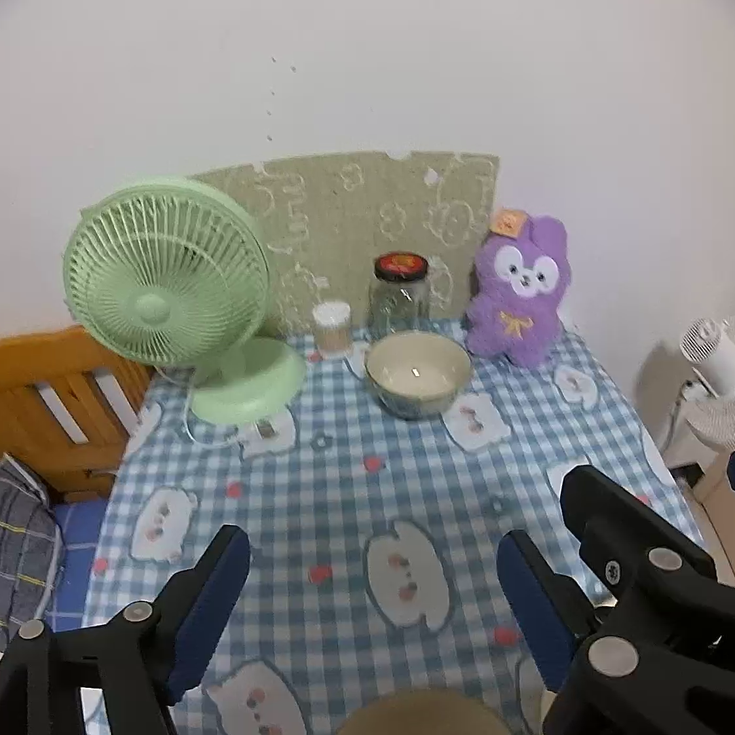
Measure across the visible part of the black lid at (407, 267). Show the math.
Physical span ≈ 6.9 cm
Opposite edges: (374, 267), (428, 267)
Span in the image = 428 - 374 = 54 px
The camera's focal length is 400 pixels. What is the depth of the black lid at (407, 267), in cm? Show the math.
Distance = focal length · physical span / span in the image = 400 · 6.9 / 54 = 51.1 cm
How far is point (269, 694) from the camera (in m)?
0.288
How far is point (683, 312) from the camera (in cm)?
65.7
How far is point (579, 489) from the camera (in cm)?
9.5
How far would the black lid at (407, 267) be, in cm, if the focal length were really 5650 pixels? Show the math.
Distance = focal length · physical span / span in the image = 5650 · 6.9 / 54 = 721.9 cm
